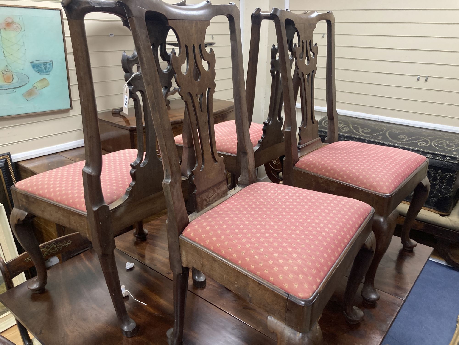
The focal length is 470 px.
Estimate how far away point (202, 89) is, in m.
1.353
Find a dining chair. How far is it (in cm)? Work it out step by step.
Position in the image: (335, 155)
Opposite edges: (271, 12), (406, 249)
Size in the image = √((406 - 271)² + (249 - 12)²) = 273 px
Actual size ≈ 96.7 cm
Depth = focal length · actual size / size in the image = 470 · 96.7 / 273 = 166.5 cm
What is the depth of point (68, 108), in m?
2.236
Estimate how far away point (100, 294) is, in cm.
161.4
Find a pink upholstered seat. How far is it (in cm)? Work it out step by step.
Position in the image: (281, 233)
Opposite edges: (184, 231), (353, 234)
Size in the image = √((353 - 184)² + (234 - 231)²) = 169 px
Actual size ≈ 45.2 cm
Depth = focal length · actual size / size in the image = 470 · 45.2 / 169 = 125.7 cm
